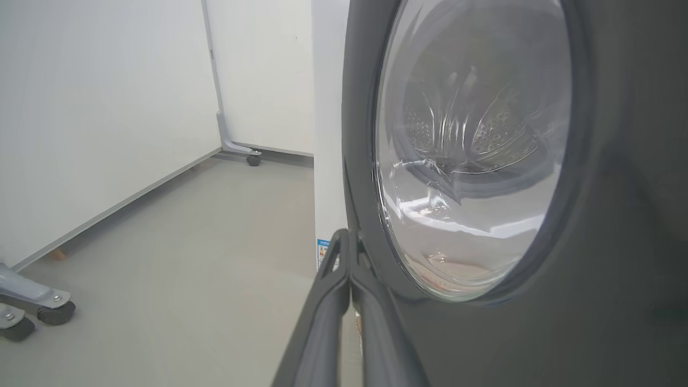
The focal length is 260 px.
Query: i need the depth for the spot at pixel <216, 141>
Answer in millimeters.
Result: roughly 1212 mm
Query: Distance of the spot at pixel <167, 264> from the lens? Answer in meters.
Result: roughly 0.713 m
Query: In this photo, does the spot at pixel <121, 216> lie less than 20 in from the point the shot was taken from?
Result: no
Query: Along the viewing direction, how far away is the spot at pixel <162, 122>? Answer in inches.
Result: roughly 36.1 in
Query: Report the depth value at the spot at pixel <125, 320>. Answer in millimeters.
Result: roughly 567 mm
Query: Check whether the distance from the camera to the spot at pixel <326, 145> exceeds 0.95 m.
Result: no
